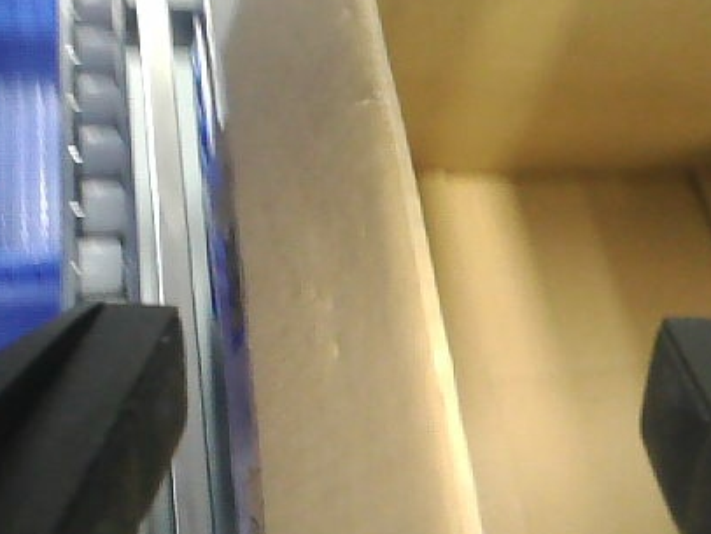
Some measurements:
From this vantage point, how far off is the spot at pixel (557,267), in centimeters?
47.1

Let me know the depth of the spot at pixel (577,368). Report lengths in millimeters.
447

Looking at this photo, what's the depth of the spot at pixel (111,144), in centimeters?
49.5

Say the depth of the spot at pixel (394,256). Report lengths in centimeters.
21.9

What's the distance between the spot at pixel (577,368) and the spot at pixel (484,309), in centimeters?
5.6

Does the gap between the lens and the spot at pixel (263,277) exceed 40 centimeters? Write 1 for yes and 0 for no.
0

